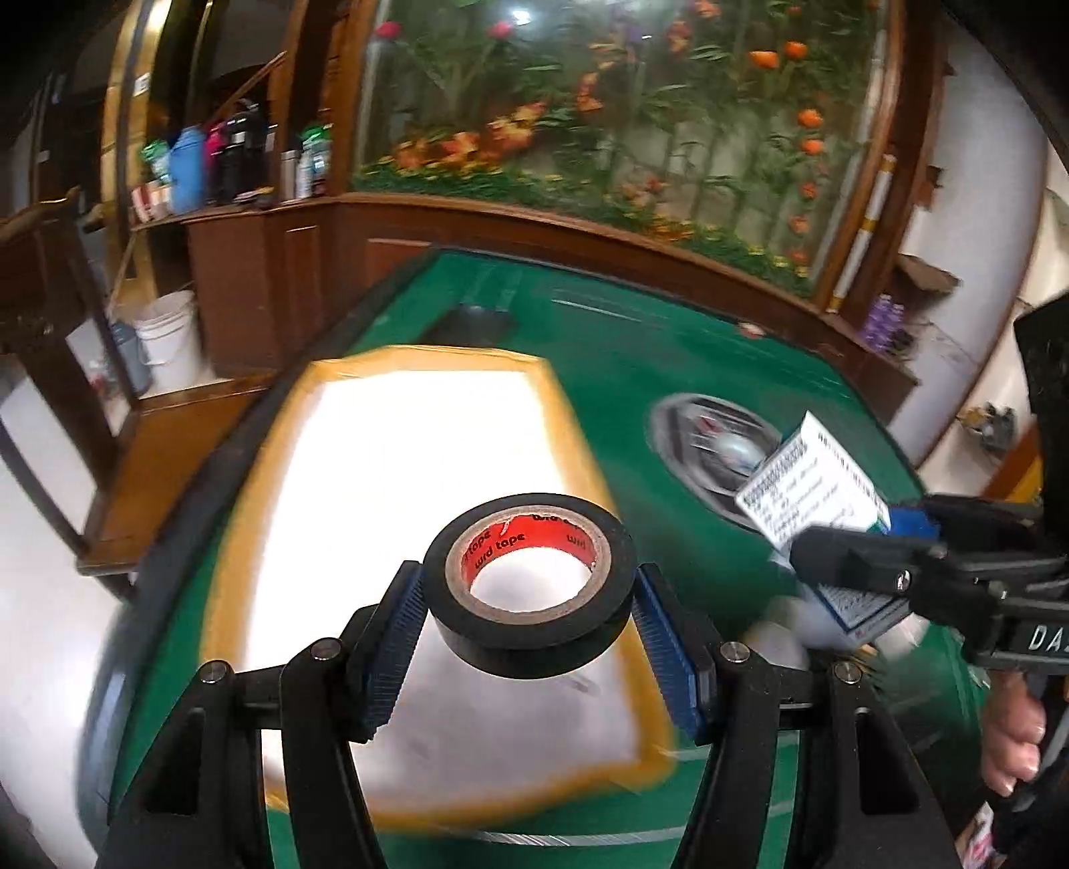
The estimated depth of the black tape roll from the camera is 3.5 in.
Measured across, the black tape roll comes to 2.2 in.
